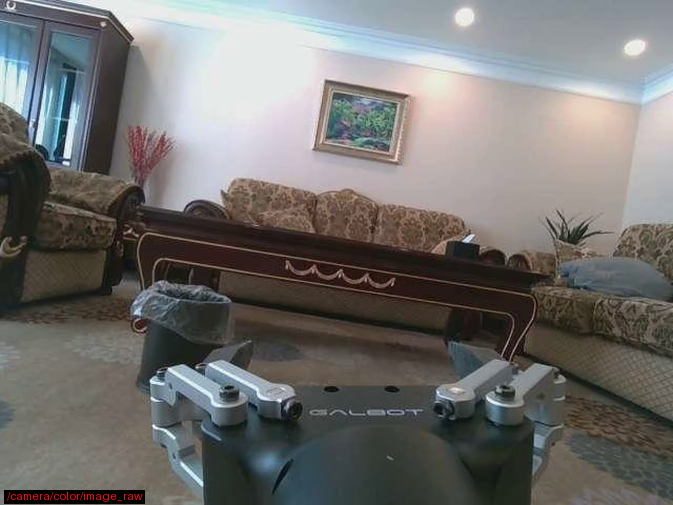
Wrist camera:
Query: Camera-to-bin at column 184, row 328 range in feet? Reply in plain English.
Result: 3.3 feet, roughly.
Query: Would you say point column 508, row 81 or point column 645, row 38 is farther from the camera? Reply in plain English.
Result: I'd go with point column 508, row 81.
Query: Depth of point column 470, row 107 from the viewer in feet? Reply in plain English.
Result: That's 12.3 feet.
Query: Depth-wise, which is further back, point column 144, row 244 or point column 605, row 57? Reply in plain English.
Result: Farther: point column 605, row 57
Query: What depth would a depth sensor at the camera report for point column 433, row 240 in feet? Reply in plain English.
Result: Roughly 11.1 feet from the viewpoint.
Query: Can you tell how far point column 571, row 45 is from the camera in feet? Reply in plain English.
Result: Maybe 11.3 feet.
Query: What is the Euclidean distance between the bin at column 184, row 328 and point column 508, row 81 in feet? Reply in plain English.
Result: Straight line: 12.6 feet.
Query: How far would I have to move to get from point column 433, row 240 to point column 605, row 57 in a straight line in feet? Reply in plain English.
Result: Close to 7.2 feet.
